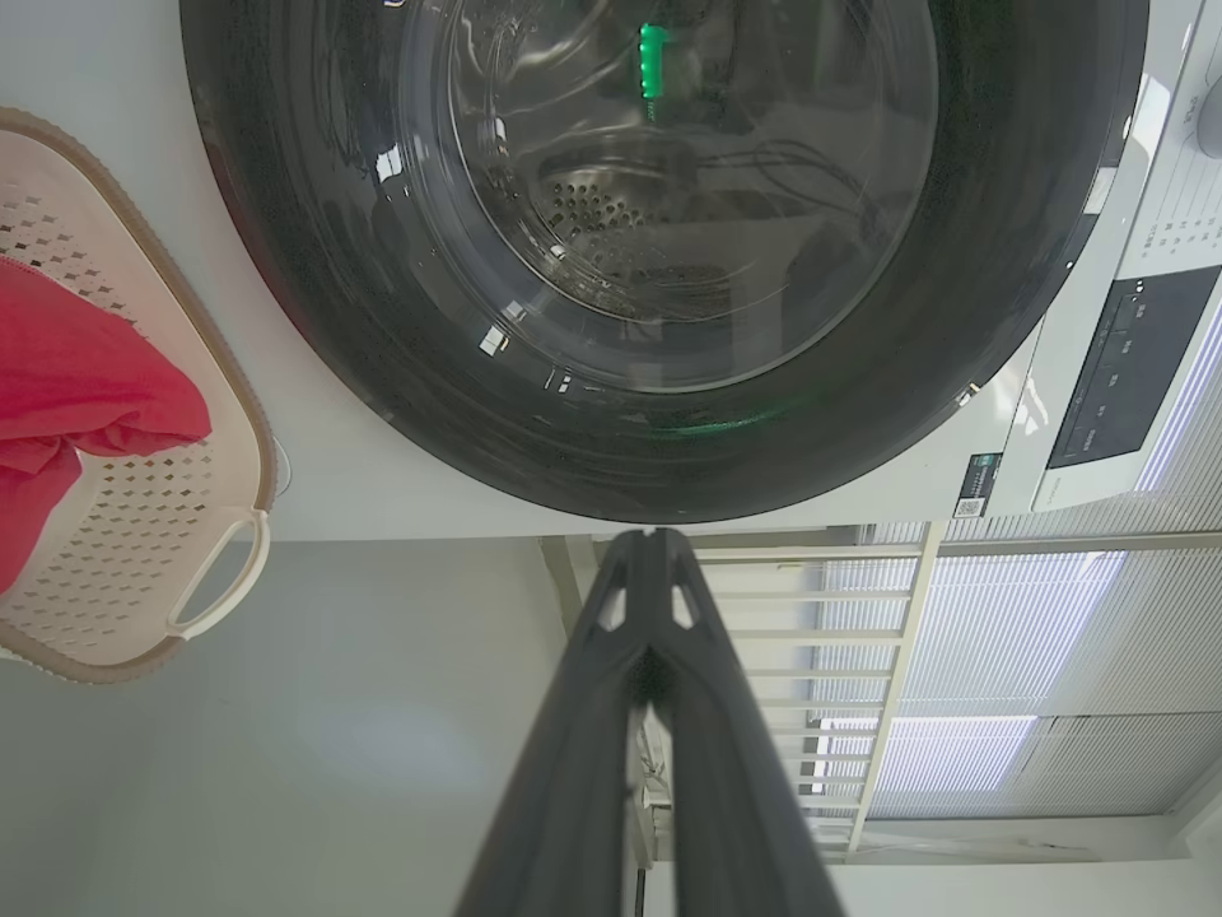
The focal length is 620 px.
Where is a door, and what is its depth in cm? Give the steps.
Position in the image: (976, 320)
Opposite edges: (253, 261), (1069, 261)
Span in pixels = 1069 - 253 = 816 px
Physical span ≈ 47.9 cm
Distance from the camera = focal length · physical span / span in pixels = 620 · 47.9 / 816 = 36.4 cm
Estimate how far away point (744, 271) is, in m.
0.421
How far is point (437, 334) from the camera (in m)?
0.409
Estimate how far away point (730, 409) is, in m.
0.440
